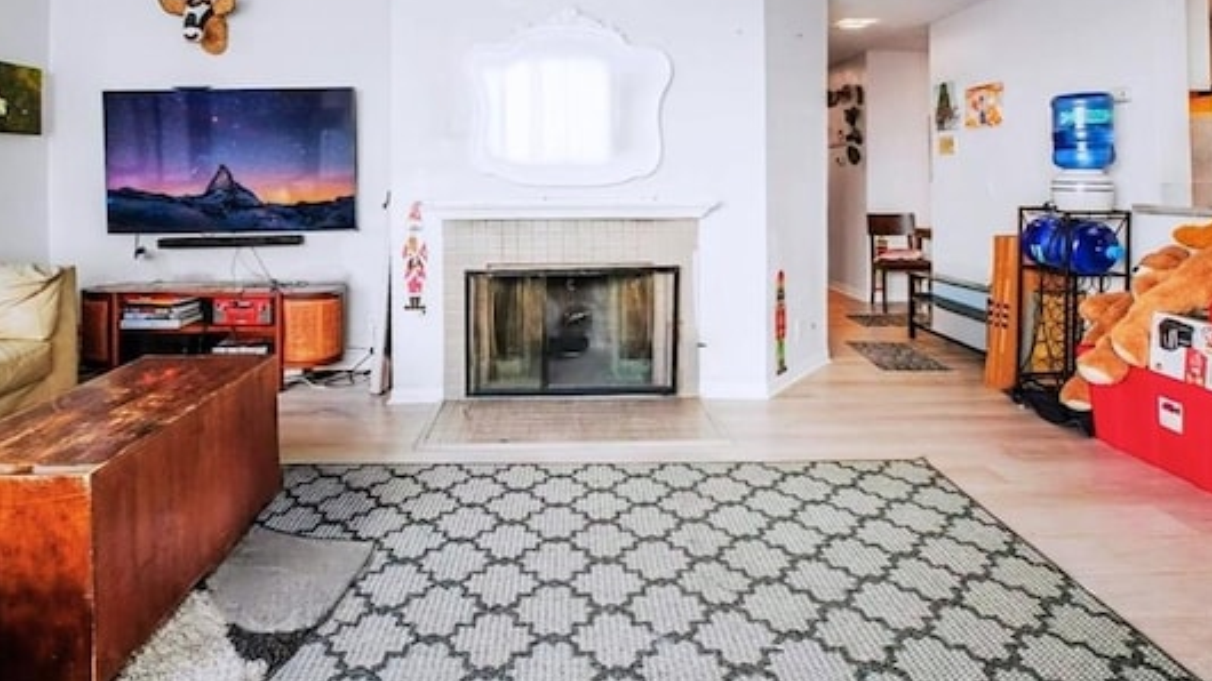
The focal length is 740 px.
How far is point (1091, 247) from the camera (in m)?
3.709
